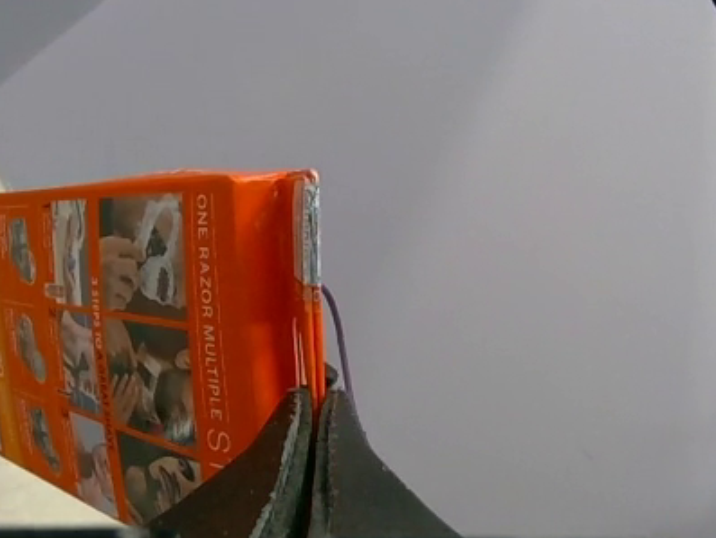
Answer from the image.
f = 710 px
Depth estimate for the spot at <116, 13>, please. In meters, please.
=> The camera is 0.966 m from the spot at <116, 13>.
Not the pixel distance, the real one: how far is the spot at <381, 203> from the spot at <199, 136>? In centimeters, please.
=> Somewhere around 26.0 cm.
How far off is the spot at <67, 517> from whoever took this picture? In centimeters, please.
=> It's roughly 33.6 cm from the lens.
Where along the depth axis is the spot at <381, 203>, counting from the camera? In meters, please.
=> 0.903 m.
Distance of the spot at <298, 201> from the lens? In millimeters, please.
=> Estimated at 152 mm.
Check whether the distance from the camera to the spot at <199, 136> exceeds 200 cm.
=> no
